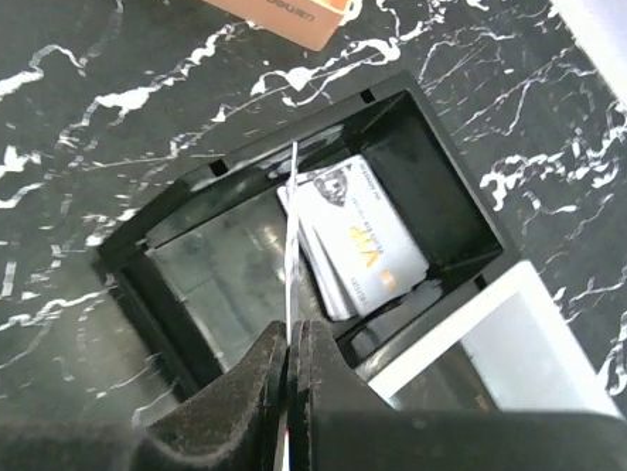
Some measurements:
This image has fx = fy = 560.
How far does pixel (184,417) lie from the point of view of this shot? 7.9 cm
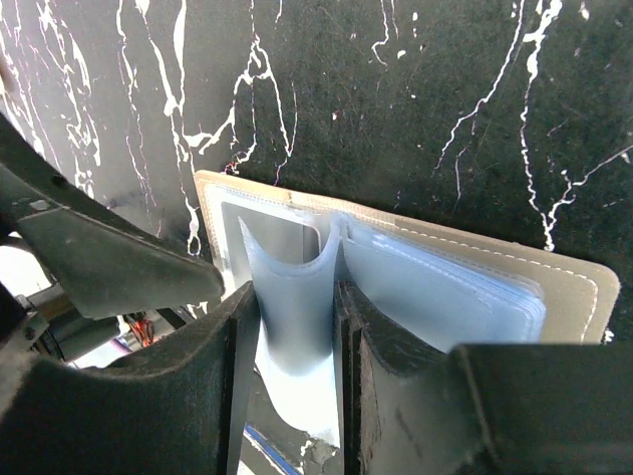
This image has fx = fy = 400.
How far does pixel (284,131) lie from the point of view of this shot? 14.4 cm
